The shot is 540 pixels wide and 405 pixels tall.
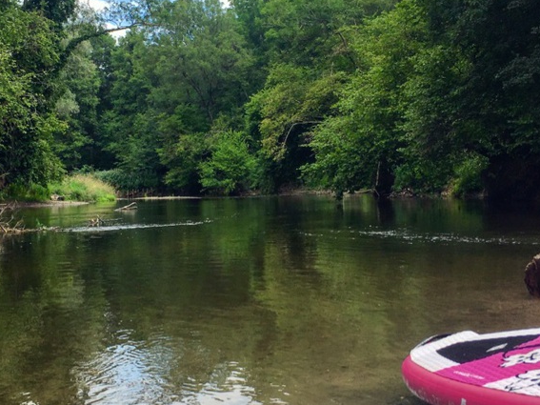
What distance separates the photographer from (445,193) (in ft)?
92.4

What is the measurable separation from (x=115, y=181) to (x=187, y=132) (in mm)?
6594

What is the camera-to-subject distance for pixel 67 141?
45981 millimetres

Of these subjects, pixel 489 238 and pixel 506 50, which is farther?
pixel 506 50

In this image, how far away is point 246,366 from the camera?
3.70 meters

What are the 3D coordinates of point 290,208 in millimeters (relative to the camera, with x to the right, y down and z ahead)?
(760, 220, 22983)

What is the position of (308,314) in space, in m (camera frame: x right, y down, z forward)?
(0.31, 0.93, 5.07)

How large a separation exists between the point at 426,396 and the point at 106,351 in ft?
7.21

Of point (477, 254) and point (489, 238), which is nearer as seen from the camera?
point (477, 254)

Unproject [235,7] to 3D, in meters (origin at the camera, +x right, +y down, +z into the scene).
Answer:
(-2.94, -16.43, 51.81)

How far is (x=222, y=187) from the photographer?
139 feet

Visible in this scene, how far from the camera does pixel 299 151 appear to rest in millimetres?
35995

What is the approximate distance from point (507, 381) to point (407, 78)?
1977 cm

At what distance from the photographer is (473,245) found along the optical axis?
370 inches

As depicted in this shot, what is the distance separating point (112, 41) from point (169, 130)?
1736 cm

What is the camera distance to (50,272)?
24.5ft

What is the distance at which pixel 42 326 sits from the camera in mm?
4698

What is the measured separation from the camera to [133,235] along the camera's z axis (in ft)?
39.4

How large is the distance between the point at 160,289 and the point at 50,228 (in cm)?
867

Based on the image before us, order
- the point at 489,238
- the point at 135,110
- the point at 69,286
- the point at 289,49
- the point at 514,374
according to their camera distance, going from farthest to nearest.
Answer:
the point at 135,110
the point at 289,49
the point at 489,238
the point at 69,286
the point at 514,374

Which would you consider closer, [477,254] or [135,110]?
[477,254]

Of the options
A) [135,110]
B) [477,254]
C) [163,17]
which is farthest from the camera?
[135,110]

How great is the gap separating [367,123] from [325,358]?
19.7 m
